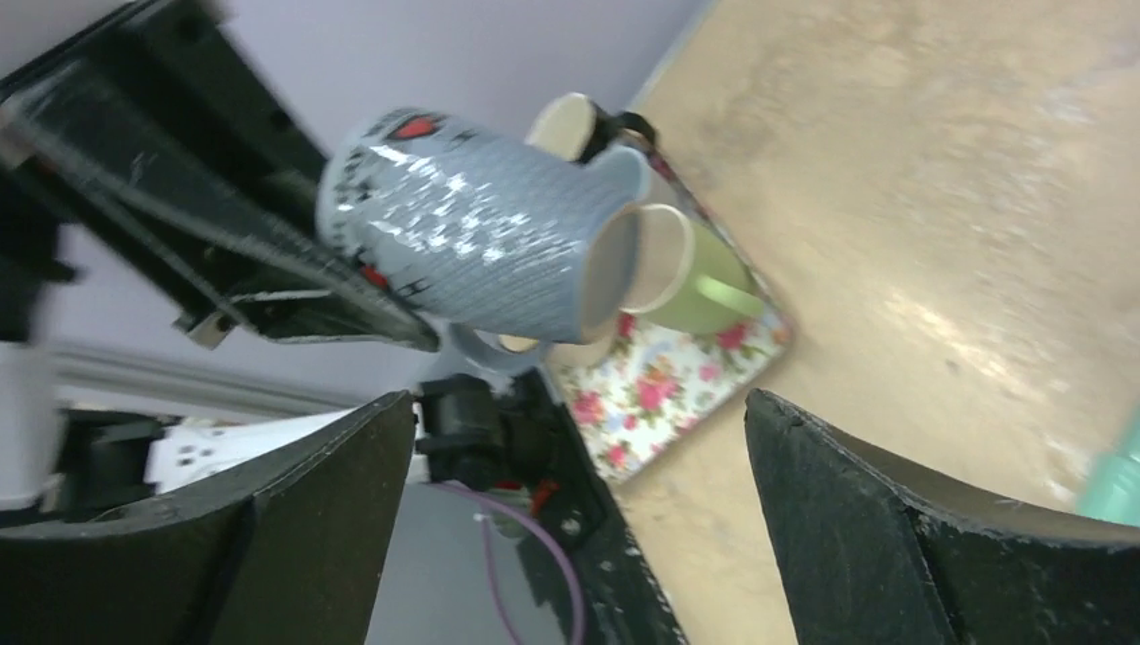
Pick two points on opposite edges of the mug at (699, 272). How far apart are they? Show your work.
True size ≈ 7.5 cm
Edges: (688, 333), (708, 228)
Size in the image = sqrt((708 - 688)^2 + (333 - 228)^2) = 107 px
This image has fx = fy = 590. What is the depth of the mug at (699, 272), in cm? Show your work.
Distance from the camera = focal length * true size / size in the image = 590 * 7.5 / 107 = 41.4 cm
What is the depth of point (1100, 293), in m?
0.31
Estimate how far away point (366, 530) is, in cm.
11.8
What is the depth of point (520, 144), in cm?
17.6
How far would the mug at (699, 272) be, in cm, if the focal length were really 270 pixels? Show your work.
Distance from the camera = focal length * true size / size in the image = 270 * 7.5 / 107 = 18.9 cm
